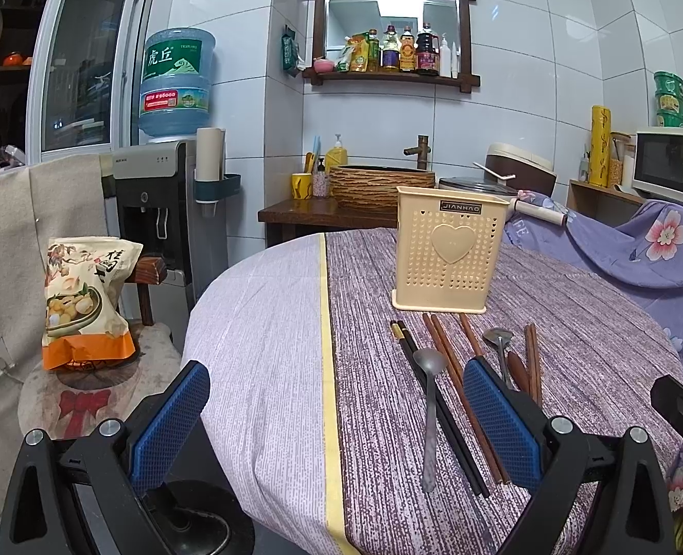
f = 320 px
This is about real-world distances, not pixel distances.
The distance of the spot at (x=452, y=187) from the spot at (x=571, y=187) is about 77.3cm.
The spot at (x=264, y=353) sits 31.4cm from the camera.
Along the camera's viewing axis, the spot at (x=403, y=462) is 19.7cm out.
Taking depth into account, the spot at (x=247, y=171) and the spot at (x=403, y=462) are 107.0cm apart.
